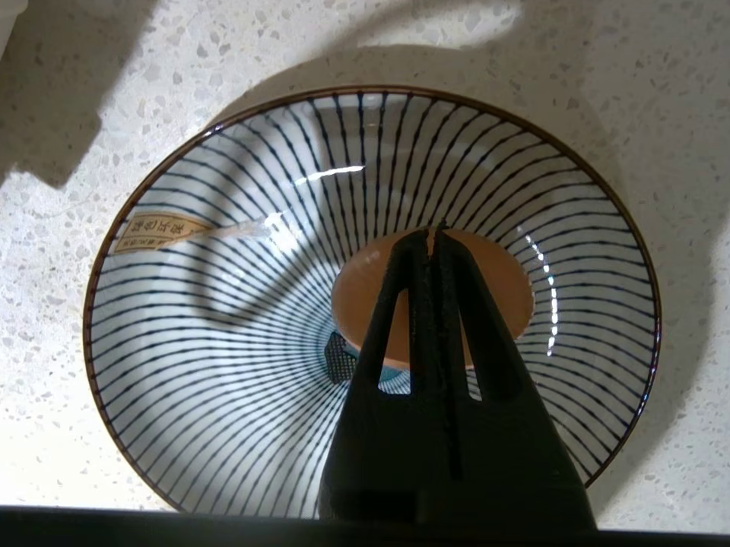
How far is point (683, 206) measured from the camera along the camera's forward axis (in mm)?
168

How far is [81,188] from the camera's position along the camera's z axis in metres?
0.17

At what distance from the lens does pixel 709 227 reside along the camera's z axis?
171mm

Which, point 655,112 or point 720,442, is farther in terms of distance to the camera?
point 720,442

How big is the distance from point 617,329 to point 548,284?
0.03 metres

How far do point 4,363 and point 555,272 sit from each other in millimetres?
209

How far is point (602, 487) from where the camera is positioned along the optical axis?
0.22 meters

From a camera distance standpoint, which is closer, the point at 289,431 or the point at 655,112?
the point at 655,112

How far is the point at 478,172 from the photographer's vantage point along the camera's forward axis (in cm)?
15.6

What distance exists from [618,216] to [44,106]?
17.7 centimetres

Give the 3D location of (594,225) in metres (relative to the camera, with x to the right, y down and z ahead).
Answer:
(0.071, -0.015, 0.151)

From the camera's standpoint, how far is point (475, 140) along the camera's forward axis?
0.15 m

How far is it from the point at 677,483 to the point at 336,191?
0.21 m

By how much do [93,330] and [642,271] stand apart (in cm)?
16.8

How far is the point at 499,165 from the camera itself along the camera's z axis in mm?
153

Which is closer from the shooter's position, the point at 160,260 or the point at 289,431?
the point at 160,260

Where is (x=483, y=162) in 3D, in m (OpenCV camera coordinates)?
(0.037, -0.035, 0.154)

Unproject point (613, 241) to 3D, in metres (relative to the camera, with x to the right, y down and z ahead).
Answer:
(0.077, -0.010, 0.150)

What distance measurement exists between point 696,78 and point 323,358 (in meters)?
0.16

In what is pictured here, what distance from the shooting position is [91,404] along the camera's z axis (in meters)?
0.20

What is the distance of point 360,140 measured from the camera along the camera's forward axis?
15.2 centimetres
